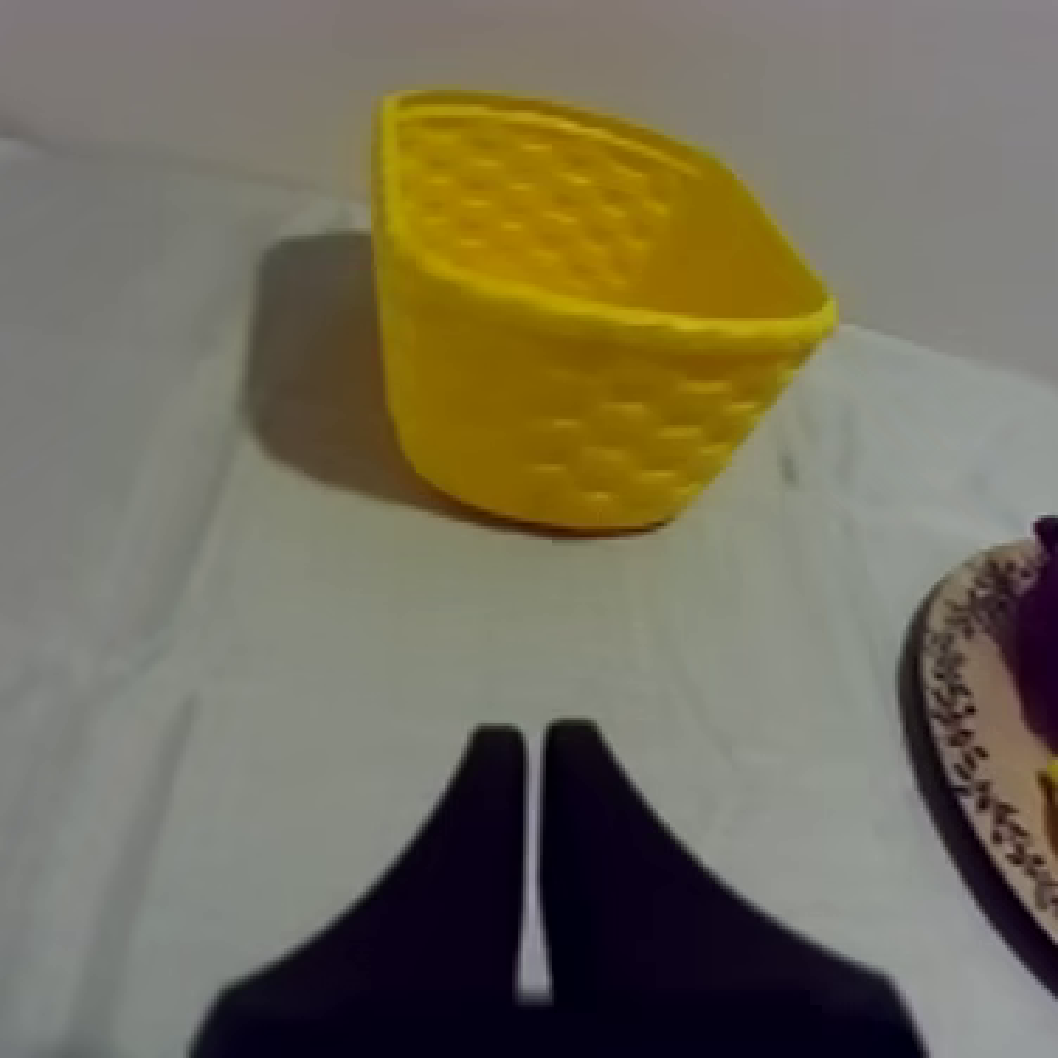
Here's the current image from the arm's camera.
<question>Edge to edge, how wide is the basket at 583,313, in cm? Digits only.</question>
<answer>18.0</answer>
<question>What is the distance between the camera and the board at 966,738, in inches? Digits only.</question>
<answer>16.0</answer>
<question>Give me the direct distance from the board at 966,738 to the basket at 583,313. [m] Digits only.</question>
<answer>0.226</answer>
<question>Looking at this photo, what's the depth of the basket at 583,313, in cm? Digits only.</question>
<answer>37.5</answer>
